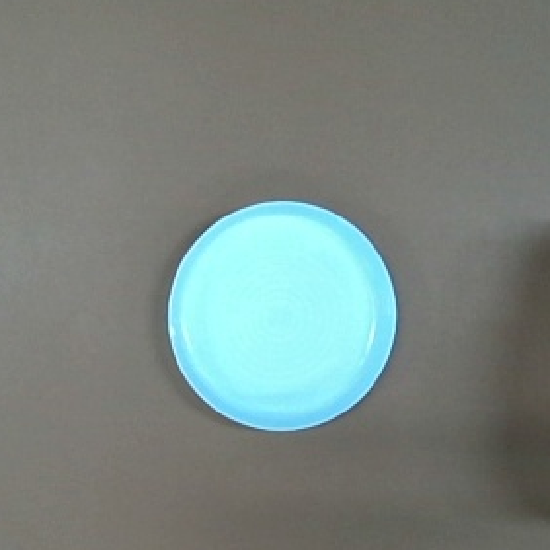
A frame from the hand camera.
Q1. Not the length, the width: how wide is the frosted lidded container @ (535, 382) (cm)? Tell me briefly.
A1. I don't see any frosted lidded container in this image.

